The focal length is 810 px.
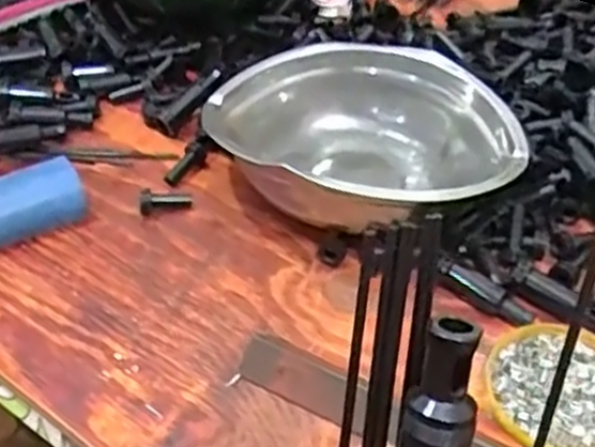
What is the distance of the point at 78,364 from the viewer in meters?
0.495

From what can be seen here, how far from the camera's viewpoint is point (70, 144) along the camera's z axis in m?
0.643

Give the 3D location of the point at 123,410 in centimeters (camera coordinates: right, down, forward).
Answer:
(-10.3, 11.0, 47.4)

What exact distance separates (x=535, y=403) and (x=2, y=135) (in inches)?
17.07

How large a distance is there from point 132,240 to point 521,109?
12.50 inches

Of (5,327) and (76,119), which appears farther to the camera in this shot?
(76,119)

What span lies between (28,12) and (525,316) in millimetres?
501

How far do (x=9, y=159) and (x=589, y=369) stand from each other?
0.445m

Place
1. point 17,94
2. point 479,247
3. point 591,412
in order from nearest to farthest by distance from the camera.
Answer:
1. point 591,412
2. point 479,247
3. point 17,94

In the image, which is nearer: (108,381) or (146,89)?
(108,381)

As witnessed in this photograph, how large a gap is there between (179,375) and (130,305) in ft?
0.218

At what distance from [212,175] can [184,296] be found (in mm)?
119

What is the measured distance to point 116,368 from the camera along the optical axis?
19.52 inches

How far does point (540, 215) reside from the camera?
578mm

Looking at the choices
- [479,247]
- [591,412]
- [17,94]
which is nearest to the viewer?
[591,412]

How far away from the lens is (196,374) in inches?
19.49

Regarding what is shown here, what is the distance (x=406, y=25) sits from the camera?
2.400 ft

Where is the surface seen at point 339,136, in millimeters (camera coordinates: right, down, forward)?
(33, -69, 639)

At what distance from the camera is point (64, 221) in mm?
581

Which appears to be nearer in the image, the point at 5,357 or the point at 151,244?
the point at 5,357

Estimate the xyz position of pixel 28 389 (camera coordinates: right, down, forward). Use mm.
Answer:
(-165, 102, 487)

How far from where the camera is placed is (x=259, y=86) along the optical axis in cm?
61.8

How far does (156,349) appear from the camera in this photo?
0.509m
